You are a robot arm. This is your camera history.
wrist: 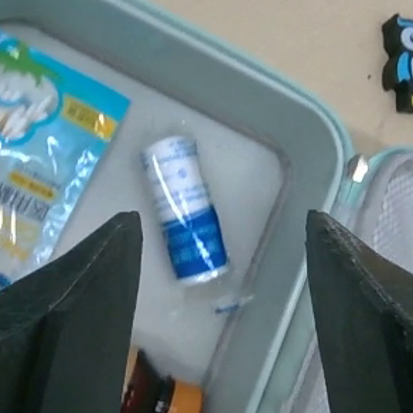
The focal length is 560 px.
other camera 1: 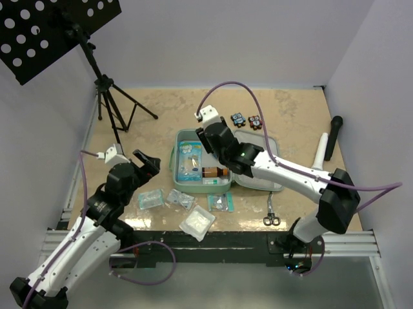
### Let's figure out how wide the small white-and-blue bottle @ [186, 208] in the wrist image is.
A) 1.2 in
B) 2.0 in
A

